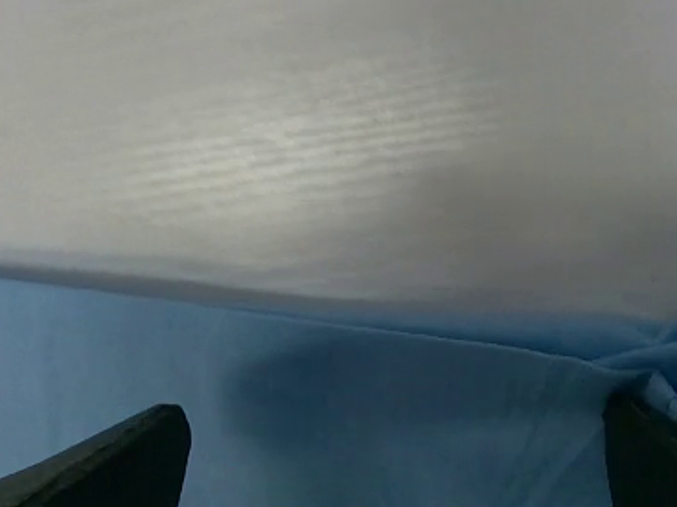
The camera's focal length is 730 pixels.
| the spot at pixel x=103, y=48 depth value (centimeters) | 16.7 |
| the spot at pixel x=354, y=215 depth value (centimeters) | 15.5 |
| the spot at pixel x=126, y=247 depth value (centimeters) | 17.5 |
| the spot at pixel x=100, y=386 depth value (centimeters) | 17.8 |
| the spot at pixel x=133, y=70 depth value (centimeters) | 16.5 |
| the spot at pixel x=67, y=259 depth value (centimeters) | 18.1 |
